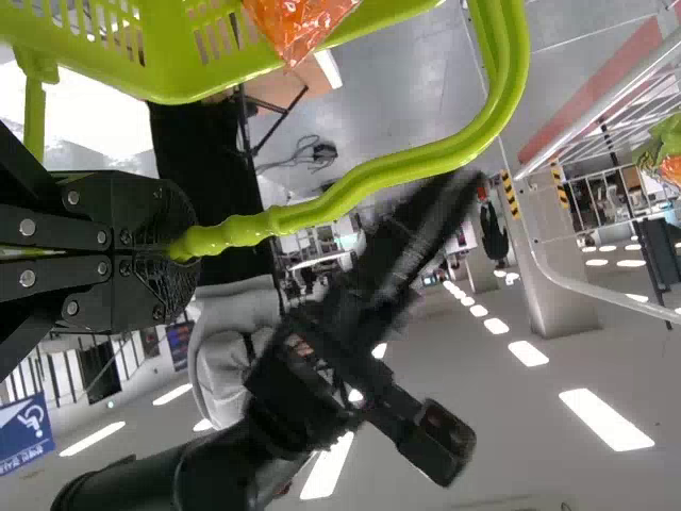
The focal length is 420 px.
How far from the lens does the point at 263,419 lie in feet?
1.047

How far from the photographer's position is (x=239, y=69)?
14.64 inches

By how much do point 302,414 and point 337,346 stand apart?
62 millimetres

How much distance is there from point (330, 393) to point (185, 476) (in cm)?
13.3

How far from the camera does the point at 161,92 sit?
1.209 ft

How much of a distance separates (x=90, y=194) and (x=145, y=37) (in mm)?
268

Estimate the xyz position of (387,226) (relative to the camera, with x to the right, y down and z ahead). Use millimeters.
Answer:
(31, -16, 273)

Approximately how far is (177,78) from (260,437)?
1.039 feet

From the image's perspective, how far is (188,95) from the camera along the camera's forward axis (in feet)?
1.243

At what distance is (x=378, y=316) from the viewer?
0.970 feet

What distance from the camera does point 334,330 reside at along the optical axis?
0.963ft

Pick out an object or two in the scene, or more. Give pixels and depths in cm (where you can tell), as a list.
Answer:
- basket (160, 75): 36.8 cm
- orange bag (303, 21)

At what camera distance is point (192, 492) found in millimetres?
315

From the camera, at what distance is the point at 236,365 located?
4.727 ft

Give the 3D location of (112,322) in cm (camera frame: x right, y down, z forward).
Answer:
(-9.4, 2.9, 17.1)
